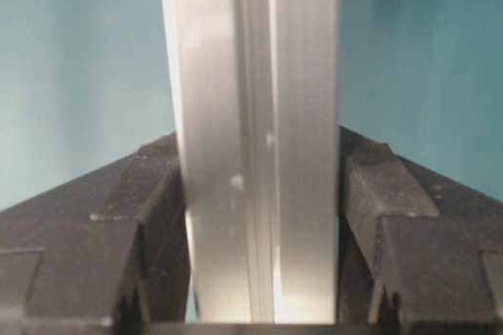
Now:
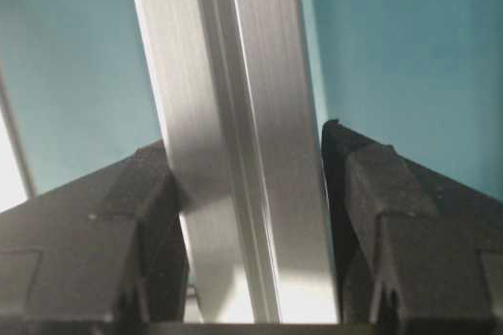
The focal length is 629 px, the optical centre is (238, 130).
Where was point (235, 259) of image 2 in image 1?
moved
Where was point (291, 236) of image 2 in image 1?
moved
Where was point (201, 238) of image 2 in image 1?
moved
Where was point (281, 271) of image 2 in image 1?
moved
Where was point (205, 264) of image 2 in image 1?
moved
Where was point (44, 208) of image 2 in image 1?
on the gripper
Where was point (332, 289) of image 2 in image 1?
moved
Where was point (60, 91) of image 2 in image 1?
out of view
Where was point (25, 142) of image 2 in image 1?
out of view
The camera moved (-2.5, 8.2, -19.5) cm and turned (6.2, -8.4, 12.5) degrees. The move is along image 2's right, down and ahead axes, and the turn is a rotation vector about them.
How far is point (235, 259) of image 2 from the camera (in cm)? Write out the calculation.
In image 1: it moved, so can't triangulate
Estimated depth ≈ 12.6 cm
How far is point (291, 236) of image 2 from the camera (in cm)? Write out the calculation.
In image 1: it moved, so can't triangulate
Estimated depth ≈ 12.6 cm
